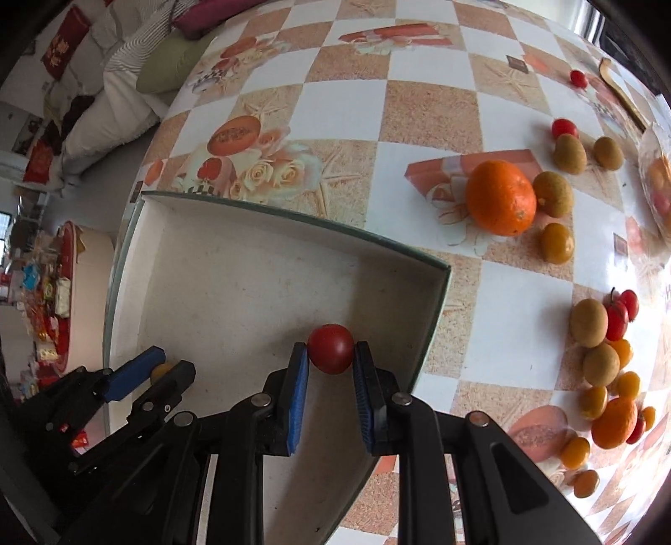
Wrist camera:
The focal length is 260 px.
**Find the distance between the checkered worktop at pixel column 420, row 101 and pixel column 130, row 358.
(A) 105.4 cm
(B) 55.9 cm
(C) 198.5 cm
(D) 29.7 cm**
D

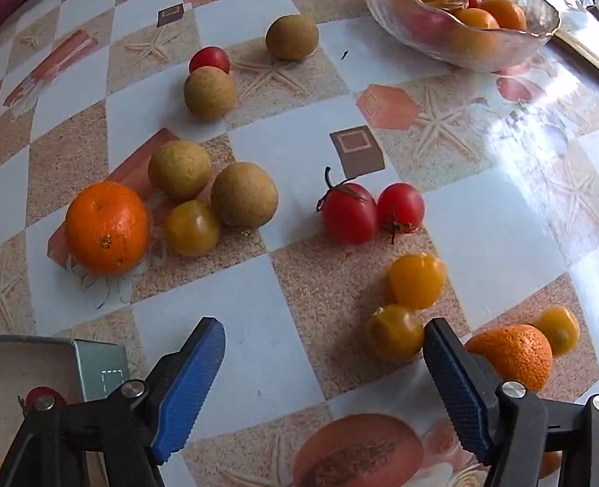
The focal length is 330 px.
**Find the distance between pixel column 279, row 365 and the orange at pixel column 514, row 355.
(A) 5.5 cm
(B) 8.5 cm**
B

